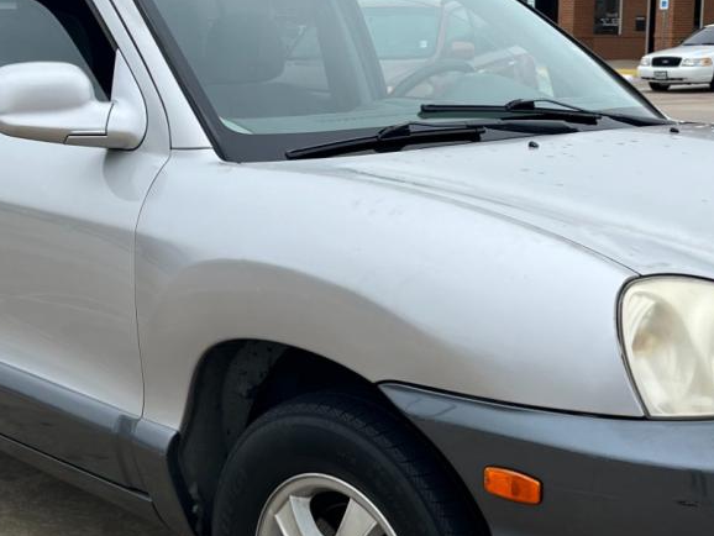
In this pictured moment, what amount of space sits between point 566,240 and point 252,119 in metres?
0.99

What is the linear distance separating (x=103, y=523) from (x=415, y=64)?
1773 millimetres

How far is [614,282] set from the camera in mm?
2379

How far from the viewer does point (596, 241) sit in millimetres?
2520

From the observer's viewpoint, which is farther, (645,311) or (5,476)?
(5,476)

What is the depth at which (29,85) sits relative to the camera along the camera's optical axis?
10.1 feet

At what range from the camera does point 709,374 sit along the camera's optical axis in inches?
93.2

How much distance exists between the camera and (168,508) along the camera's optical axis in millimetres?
3173

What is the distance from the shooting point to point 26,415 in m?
3.53

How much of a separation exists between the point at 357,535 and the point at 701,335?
0.79 meters

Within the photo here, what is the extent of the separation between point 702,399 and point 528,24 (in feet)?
6.74

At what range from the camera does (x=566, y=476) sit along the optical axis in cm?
233

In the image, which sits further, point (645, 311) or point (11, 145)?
point (11, 145)

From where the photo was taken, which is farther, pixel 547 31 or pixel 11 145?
pixel 547 31

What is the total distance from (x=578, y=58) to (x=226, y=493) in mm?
1901

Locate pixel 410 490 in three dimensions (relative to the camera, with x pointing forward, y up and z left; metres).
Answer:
(2.52, -0.41, -0.10)

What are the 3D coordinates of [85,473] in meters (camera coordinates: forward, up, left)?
(3.42, -0.51, 0.67)

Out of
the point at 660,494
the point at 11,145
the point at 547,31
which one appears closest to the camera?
the point at 660,494

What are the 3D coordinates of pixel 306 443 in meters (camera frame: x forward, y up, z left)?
(2.71, -0.35, 0.10)

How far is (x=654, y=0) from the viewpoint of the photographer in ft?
144

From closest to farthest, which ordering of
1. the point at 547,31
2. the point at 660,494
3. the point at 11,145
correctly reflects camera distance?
the point at 660,494, the point at 11,145, the point at 547,31

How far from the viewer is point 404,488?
8.31 ft

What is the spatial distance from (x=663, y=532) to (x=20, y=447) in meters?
1.95
